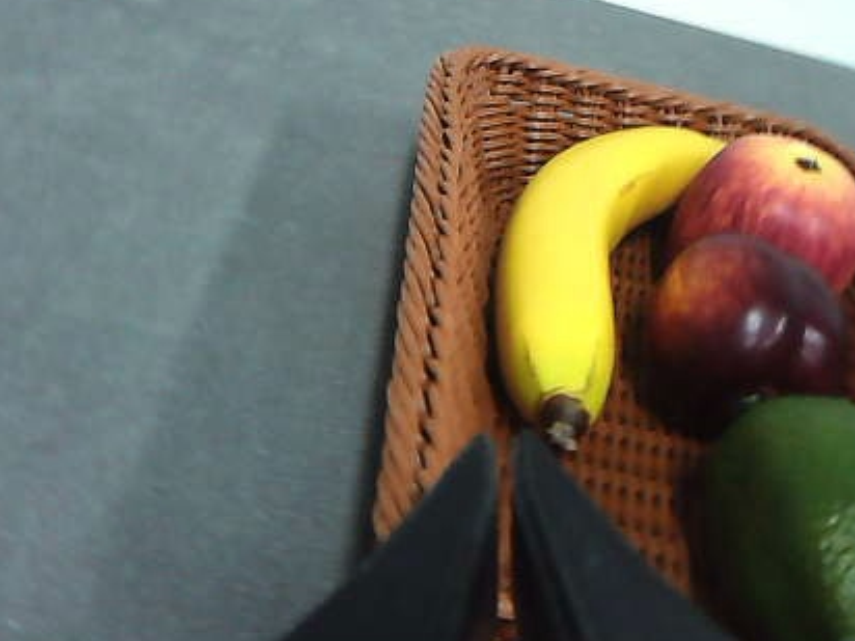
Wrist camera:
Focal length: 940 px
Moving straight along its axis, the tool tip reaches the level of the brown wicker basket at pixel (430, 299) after 118 millimeters.
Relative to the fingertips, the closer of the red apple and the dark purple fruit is the dark purple fruit.
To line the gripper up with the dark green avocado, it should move 75 millimeters to the right and 74 millimeters down.
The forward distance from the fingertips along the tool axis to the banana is 171 millimeters.
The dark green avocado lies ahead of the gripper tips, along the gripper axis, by 79 millimeters.
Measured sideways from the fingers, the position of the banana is 20 millimeters to the right.
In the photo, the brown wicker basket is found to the left of the gripper.
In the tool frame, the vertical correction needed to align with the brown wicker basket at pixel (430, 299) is 30 millimeters down.
